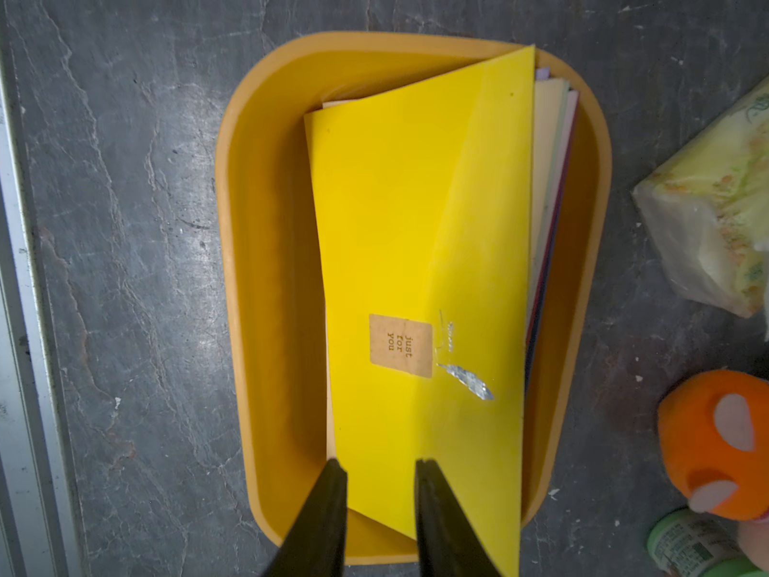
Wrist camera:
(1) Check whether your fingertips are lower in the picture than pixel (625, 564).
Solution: No.
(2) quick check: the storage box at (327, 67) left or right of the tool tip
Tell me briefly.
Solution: Easy: left.
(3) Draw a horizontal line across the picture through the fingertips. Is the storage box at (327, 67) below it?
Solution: No.
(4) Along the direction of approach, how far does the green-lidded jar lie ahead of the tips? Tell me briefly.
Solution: Around 9.0 centimetres to go.
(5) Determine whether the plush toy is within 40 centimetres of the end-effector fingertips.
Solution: yes
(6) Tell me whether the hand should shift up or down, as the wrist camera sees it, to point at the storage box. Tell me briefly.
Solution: Camera frame says up.
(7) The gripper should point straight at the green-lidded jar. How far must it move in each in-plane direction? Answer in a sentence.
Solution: 24.8 centimetres to the right and 20.8 centimetres down should do it.
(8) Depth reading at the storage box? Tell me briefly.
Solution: Estimated at 13.3 centimetres.
